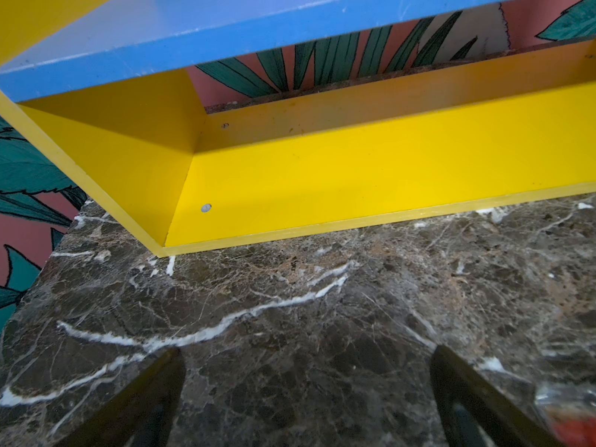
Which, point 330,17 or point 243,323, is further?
point 243,323

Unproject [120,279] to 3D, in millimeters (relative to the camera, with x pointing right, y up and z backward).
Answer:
(-151, -44, -220)

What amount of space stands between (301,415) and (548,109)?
0.329 metres

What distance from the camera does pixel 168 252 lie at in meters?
0.222

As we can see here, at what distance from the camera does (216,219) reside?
0.228 meters

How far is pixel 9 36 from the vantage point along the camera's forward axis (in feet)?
0.406

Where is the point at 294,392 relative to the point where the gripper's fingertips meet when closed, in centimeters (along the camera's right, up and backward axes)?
(-0.4, -4.4, -5.3)

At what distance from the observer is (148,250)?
233 millimetres

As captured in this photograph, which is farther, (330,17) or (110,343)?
(110,343)

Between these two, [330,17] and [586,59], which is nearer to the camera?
[330,17]

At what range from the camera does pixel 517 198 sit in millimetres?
189

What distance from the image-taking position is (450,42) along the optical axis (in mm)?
353

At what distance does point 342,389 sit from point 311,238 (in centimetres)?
10.1

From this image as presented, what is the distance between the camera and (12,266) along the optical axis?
272 millimetres

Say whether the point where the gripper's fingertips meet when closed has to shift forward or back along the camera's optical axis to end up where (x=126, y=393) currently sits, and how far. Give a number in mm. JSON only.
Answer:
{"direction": "back", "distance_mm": 23}

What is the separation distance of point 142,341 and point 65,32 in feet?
0.606

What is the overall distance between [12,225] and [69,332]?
16.6 cm

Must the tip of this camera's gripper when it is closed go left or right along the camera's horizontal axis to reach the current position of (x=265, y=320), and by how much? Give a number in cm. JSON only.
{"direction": "left", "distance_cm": 2.4}

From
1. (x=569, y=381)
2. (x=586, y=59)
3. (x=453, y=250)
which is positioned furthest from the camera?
(x=586, y=59)

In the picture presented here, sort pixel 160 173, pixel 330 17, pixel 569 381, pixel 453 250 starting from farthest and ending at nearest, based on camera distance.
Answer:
1. pixel 160 173
2. pixel 453 250
3. pixel 569 381
4. pixel 330 17

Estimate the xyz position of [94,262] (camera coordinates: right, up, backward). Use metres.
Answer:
(-0.186, -0.033, -0.236)

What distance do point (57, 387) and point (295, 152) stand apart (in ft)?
0.822

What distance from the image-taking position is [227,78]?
1.231 ft

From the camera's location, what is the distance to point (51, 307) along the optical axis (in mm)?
216

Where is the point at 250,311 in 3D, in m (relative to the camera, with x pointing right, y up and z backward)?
(-0.034, -0.058, -0.182)

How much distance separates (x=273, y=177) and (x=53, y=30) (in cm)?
16.7

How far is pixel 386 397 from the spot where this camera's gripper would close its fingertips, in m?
0.076
